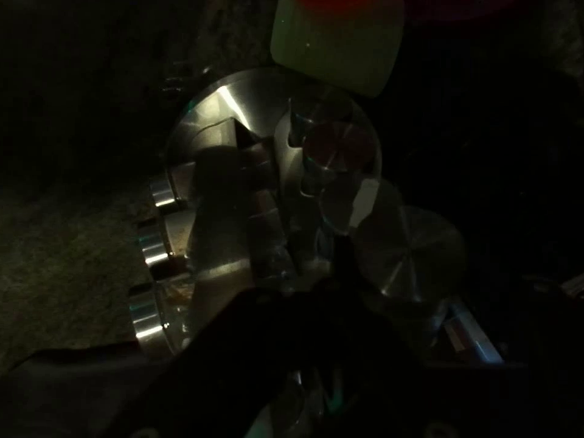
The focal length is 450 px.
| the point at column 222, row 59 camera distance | 0.370 metres |
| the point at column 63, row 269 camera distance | 0.456 metres |
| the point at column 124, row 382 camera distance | 0.537 metres |
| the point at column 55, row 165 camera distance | 0.395 metres |
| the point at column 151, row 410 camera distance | 0.083 metres |
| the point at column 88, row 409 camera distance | 0.549 metres |
